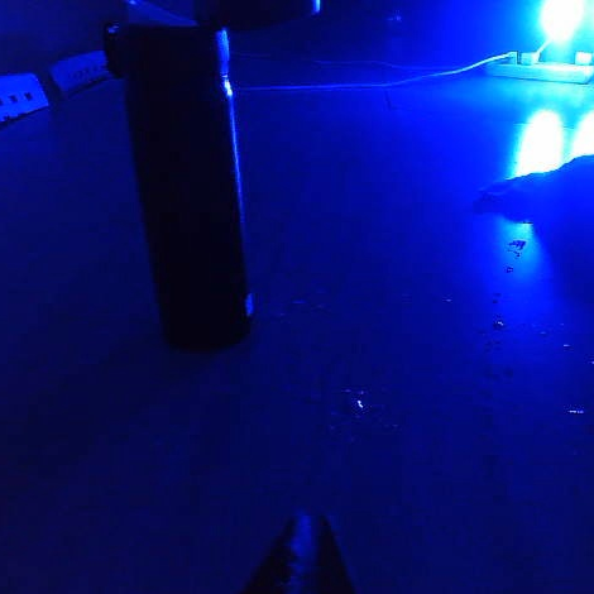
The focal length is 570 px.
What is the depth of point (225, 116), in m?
0.348
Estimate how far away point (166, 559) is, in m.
0.257
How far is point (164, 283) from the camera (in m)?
0.385
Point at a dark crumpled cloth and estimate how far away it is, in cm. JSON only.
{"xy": [580, 183], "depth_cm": 70.4}
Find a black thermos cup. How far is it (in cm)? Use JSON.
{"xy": [187, 190], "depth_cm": 35.0}
